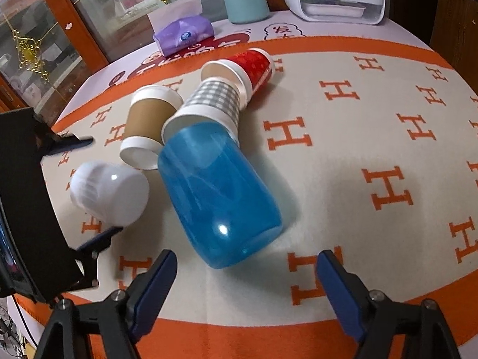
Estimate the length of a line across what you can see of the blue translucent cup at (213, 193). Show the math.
True size ~ 6.5 cm
Opposite edges: (178, 214), (253, 170)
Size in pixels = sqrt((253 - 178)**2 + (214 - 170)**2) = 87 px
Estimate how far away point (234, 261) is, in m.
0.157
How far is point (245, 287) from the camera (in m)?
0.159
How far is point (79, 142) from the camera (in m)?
0.157
